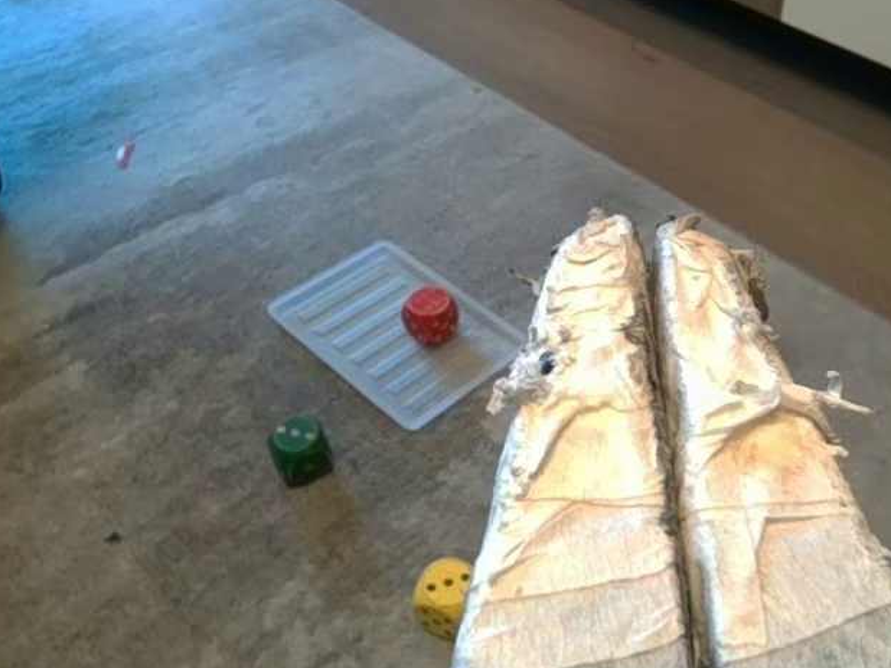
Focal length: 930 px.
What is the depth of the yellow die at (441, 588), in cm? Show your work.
Actual size ≈ 6.3 cm
Edges: (429, 632), (450, 558)
Size in the image = sqrt((450 - 429)^2 + (632 - 558)^2) = 77 px
Distance from the camera = focal length * actual size / size in the image = 930 * 6.3 / 77 = 76.1 cm
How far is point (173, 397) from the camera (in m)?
1.001
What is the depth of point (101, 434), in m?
0.962
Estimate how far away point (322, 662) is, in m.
0.787
